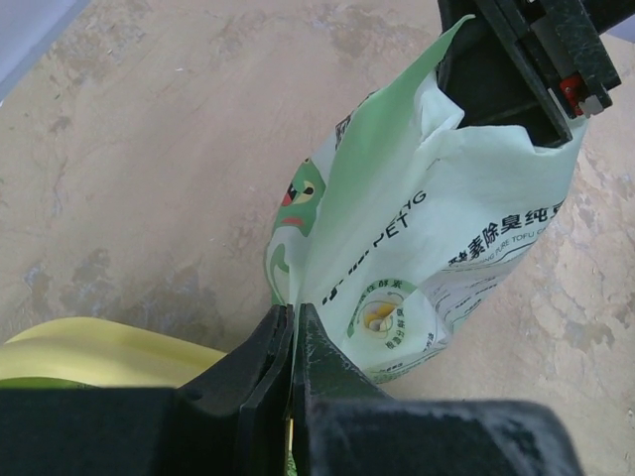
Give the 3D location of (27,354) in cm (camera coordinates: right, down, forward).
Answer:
(-14.0, 5.6, 20.3)

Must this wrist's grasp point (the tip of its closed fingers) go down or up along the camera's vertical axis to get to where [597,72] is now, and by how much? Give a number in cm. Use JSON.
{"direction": "up", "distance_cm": 8.9}

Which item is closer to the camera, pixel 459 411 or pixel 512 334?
pixel 459 411

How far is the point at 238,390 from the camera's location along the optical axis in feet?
0.24

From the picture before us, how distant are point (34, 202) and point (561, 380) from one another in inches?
20.01

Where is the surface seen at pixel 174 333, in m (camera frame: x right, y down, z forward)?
(-0.123, 0.082, 0.363)

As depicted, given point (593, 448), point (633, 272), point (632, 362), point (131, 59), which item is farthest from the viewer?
point (131, 59)

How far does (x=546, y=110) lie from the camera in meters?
0.18

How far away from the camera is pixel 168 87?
0.46 m

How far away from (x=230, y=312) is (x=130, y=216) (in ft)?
0.44

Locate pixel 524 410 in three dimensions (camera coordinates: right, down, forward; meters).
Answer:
(0.016, 0.013, 0.032)

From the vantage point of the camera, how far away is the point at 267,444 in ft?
0.21

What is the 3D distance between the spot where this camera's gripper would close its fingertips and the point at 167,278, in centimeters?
26.5

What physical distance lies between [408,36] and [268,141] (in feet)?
0.74

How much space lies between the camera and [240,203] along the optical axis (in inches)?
16.27

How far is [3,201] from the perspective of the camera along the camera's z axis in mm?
397

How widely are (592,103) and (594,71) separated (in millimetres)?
13

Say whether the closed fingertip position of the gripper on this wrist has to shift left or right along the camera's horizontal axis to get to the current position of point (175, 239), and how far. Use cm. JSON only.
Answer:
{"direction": "left", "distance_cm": 12.4}

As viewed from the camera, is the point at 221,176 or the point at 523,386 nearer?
the point at 523,386

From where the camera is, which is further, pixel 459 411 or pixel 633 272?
pixel 633 272

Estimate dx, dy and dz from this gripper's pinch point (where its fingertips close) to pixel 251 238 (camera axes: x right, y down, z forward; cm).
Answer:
(-5.4, -2.6, 25.3)

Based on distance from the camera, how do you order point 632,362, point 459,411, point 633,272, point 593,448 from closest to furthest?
point 459,411
point 593,448
point 632,362
point 633,272

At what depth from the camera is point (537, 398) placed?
365 mm

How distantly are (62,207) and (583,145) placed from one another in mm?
547

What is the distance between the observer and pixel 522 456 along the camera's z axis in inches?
1.17

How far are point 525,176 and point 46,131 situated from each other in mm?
447

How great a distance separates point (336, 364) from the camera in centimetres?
8.9
